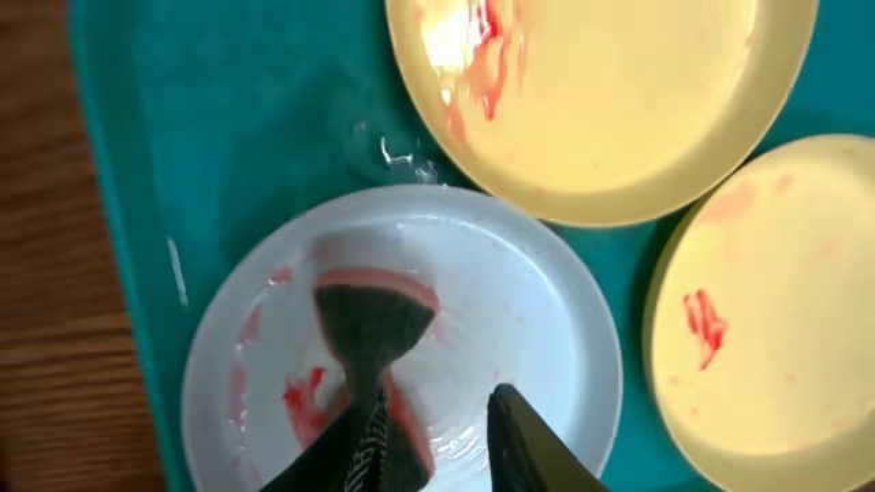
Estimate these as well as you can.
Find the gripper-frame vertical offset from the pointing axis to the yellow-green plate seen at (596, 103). Go 4.2 cm up.
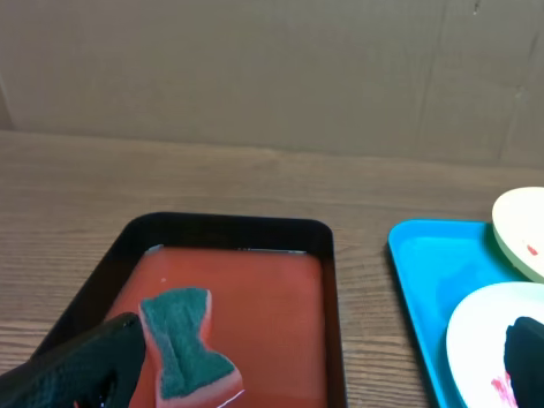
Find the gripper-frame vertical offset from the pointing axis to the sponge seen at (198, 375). Go 12.2 cm down.
